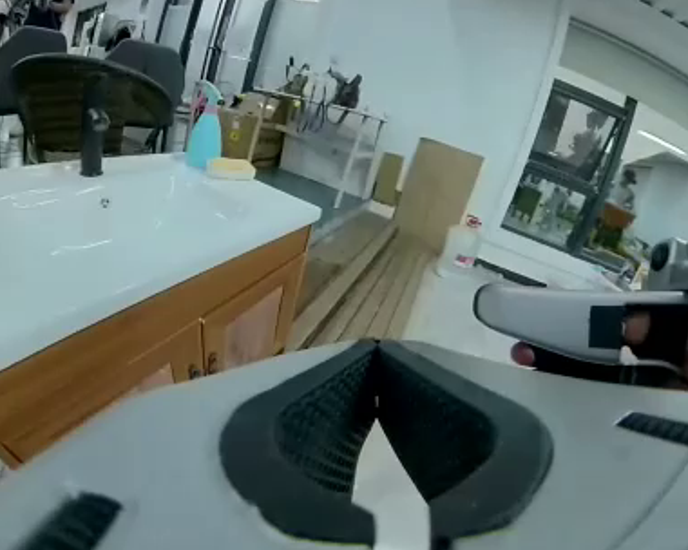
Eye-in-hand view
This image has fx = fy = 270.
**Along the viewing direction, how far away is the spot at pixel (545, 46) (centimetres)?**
142.4 cm

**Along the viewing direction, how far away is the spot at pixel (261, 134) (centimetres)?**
228.1 cm

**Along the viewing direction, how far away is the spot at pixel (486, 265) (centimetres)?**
244.0 cm

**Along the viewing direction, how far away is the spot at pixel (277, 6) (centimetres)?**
235.5 cm

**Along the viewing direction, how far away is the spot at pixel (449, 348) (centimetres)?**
146.3 cm

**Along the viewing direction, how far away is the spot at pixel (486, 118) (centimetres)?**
190.7 cm

